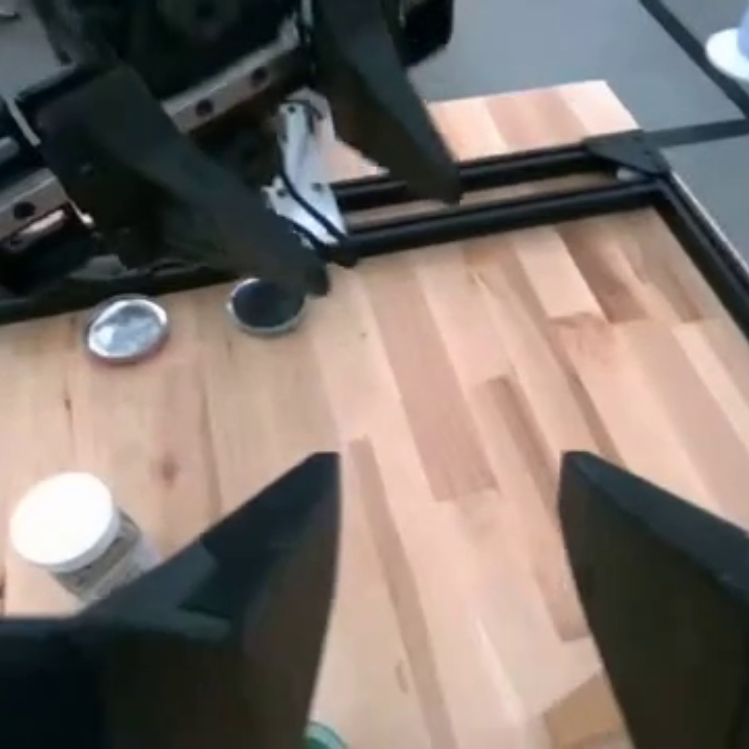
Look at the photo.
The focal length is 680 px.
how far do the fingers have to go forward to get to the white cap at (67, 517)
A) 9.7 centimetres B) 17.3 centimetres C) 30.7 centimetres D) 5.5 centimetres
B
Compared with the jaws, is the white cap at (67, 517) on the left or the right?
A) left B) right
A
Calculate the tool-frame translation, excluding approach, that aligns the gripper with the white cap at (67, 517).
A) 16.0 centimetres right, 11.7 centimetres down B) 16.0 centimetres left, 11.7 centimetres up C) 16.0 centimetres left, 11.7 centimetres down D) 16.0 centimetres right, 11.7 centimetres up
C
